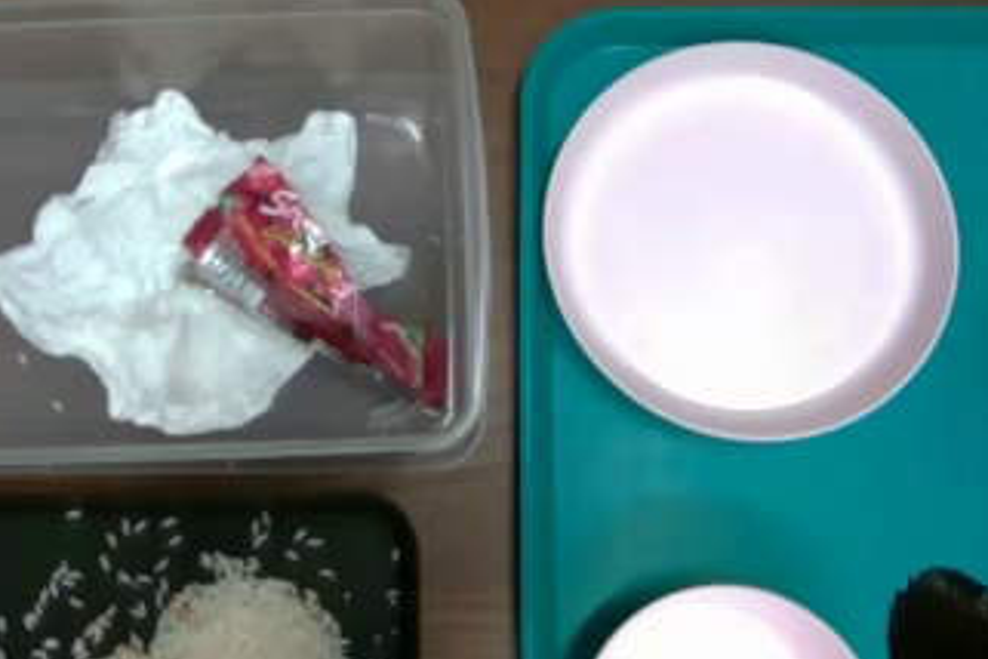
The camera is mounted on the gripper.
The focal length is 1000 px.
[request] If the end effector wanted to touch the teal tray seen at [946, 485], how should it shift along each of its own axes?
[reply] right by 23.7 cm, down by 21.8 cm, forward by 28.6 cm
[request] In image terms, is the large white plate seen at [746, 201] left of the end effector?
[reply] nope
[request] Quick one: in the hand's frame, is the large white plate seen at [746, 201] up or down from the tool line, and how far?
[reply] down by 11.5 cm
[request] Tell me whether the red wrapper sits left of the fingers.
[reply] yep
